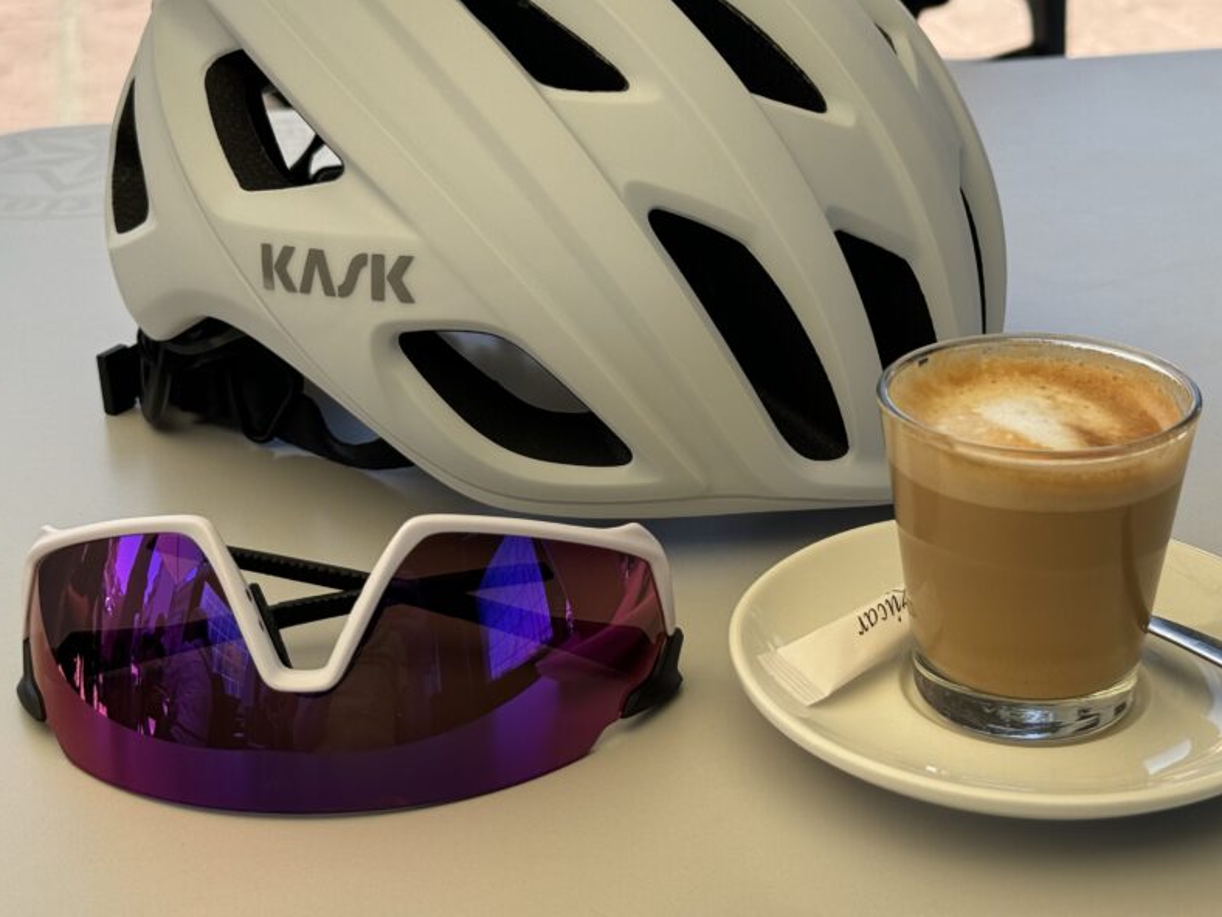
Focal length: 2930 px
The span of the glass coffee cup at pixel x=1035, y=522 from edge to edge is 5.8 cm.
Between the white cycling helmet and the white saucer at pixel x=1049, y=779, the object deeper in the scene is the white cycling helmet.
The range from the camera to the cycling sunglasses is 63.3 cm.
